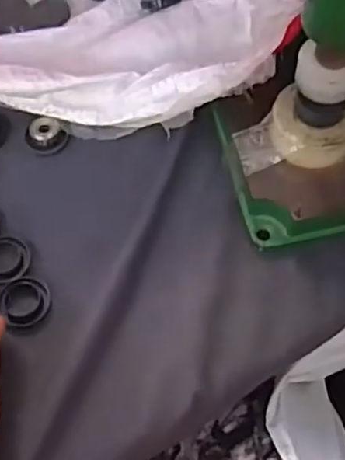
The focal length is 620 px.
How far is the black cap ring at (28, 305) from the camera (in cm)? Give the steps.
Edges: (0, 302), (51, 302)
Physical size ~ 3.4 cm
Size in pixels = 51 - 0 = 51 px
Depth = focal length * physical size / size in pixels = 620 * 3.4 / 51 = 41.3 cm
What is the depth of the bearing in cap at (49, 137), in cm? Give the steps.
Edges: (25, 135), (69, 135)
Physical size ~ 3.2 cm
Size in pixels = 69 - 25 = 44 px
Depth = focal length * physical size / size in pixels = 620 * 3.2 / 44 = 45.1 cm
